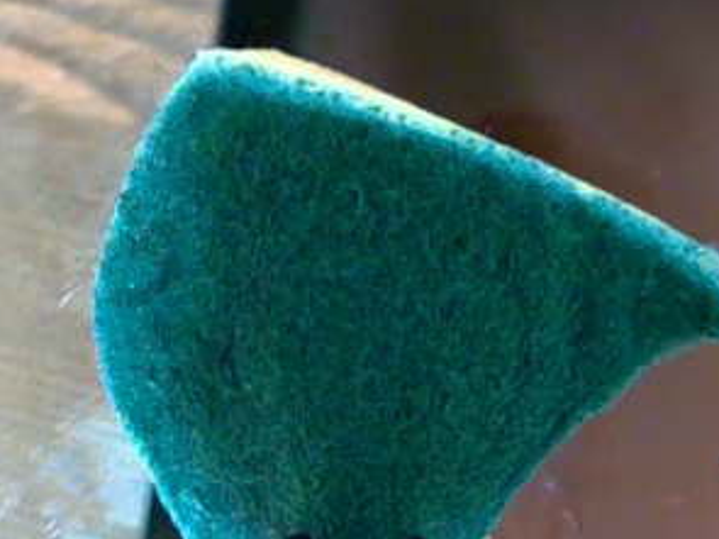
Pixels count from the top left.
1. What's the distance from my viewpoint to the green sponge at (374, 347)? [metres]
About 0.089 metres.
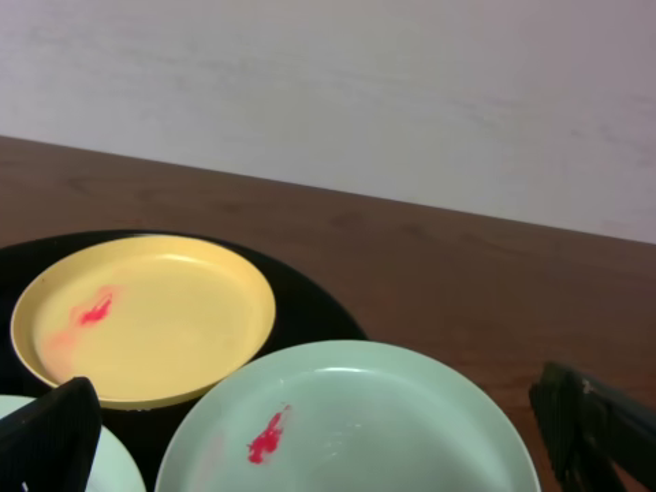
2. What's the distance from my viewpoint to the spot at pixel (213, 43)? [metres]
About 0.526 metres.
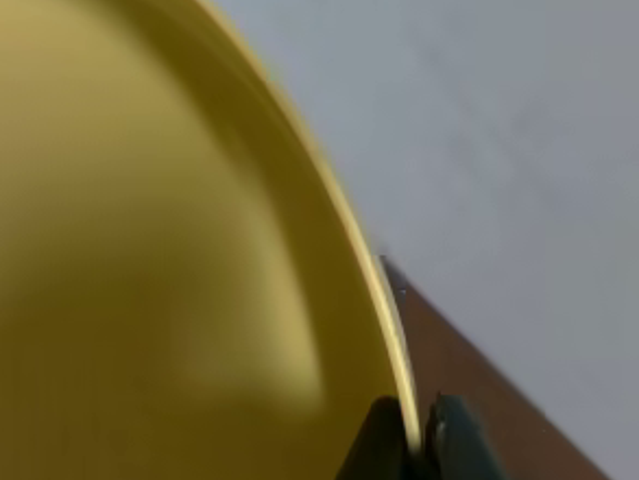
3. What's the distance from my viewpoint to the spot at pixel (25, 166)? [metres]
About 0.128 metres.
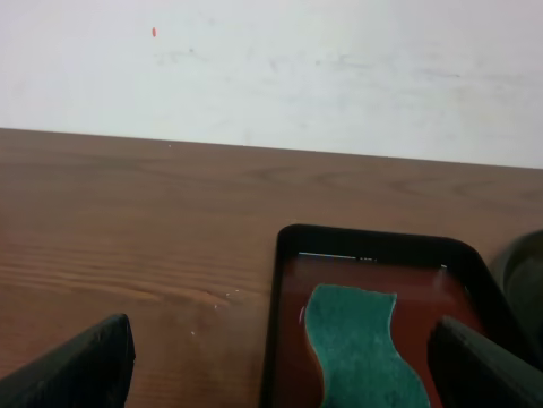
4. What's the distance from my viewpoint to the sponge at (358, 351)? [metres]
About 0.249 metres.
